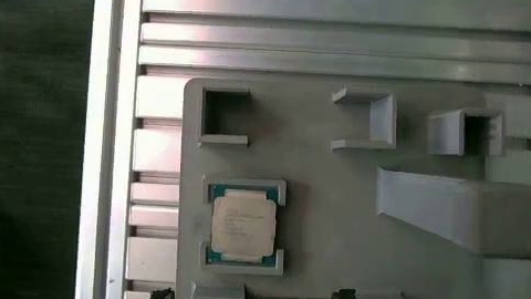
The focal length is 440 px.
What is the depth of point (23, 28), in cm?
119.3
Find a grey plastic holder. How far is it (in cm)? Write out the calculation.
Pixel: (475, 215)
Endpoints: (454, 242), (461, 178)
Apparent size = √((461 - 454)² + (242 - 178)²) = 64 px
True size ≈ 2.7 cm
Distance = focal length × true size / apparent size = 440 × 2.7 / 64 = 18.6 cm
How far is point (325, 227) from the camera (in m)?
0.31
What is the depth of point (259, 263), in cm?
30.2
